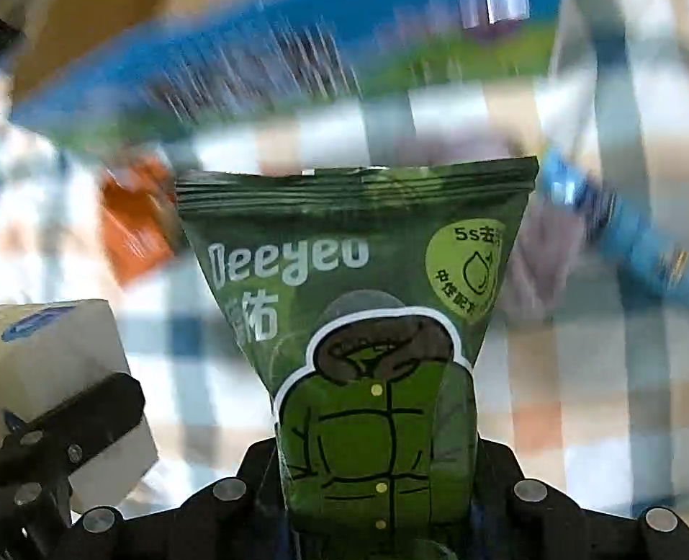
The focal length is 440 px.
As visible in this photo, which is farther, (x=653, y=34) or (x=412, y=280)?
(x=653, y=34)

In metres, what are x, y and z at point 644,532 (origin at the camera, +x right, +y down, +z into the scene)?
(0.054, 0.046, 0.057)

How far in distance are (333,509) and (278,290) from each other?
0.143 feet

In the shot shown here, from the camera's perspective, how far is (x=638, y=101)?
0.134m

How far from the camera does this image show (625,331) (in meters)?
0.140

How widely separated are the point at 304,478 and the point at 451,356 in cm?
3.6

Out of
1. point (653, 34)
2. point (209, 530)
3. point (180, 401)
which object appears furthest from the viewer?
point (180, 401)

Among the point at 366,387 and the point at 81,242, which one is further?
the point at 81,242

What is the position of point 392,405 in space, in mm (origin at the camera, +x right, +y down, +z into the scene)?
(8, 22, 77)

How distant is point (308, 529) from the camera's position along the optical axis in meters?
0.079

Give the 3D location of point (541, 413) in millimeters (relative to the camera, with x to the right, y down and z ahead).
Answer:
(72, 49, 147)

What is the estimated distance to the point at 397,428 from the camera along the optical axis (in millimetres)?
77

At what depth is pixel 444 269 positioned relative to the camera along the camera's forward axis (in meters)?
0.077

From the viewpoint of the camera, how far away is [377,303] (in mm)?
76

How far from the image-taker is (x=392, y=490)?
7.8 cm

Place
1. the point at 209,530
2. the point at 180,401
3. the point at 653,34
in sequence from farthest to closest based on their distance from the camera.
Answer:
the point at 180,401 → the point at 653,34 → the point at 209,530

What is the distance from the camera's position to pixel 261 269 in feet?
0.258

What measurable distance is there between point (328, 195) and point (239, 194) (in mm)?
17

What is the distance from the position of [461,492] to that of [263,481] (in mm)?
41

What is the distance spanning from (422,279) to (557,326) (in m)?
0.097

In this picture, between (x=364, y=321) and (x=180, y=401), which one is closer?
(x=364, y=321)

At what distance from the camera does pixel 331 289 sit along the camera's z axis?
7.7cm
